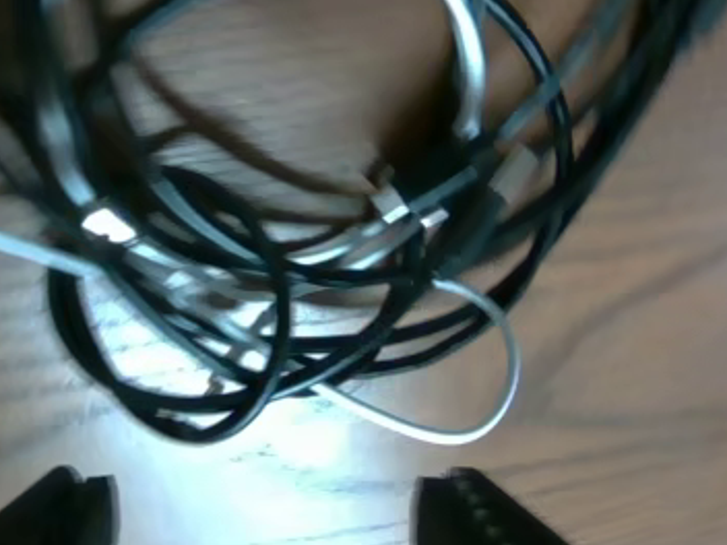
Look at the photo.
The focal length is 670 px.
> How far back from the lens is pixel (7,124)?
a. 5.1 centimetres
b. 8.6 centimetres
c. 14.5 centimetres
c
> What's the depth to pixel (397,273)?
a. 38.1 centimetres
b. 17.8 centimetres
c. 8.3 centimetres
b
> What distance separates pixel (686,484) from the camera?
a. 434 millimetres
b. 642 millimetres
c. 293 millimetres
c
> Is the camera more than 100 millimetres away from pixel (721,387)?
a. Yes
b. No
a
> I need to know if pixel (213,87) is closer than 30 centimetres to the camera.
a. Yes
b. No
a
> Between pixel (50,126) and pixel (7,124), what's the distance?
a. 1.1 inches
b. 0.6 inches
b
